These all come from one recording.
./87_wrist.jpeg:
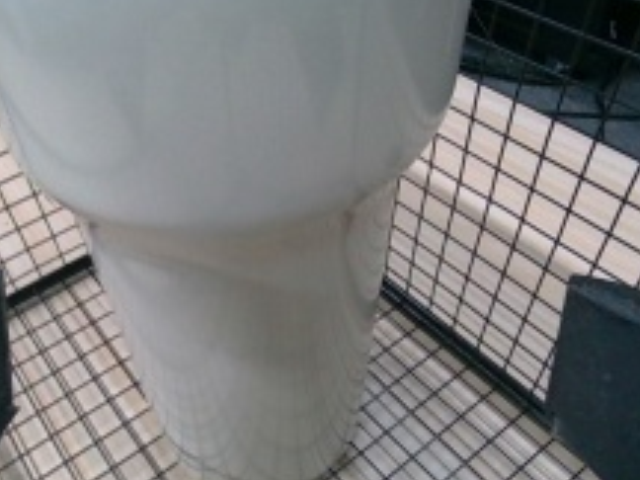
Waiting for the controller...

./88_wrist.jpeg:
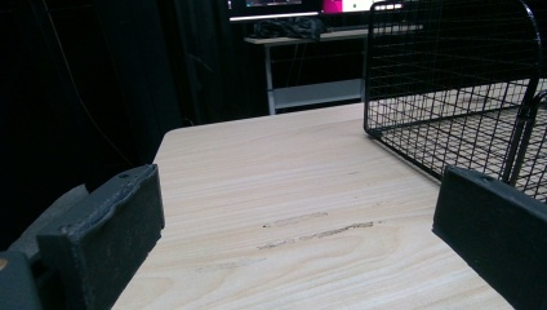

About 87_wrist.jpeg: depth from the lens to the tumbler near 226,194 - 10.4 cm.
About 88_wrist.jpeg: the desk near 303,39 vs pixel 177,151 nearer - Pixel 177,151.
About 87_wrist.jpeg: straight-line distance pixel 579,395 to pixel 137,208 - 7.2 cm.
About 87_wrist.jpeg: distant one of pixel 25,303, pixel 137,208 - Pixel 25,303.
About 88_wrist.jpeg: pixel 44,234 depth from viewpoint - 5.1 cm.
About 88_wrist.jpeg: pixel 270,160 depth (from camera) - 37.3 cm.
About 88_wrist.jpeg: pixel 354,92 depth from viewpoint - 194.6 cm.
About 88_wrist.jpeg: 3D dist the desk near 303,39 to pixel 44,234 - 173.1 cm.
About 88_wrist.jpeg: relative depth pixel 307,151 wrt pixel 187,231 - 13.5 cm.
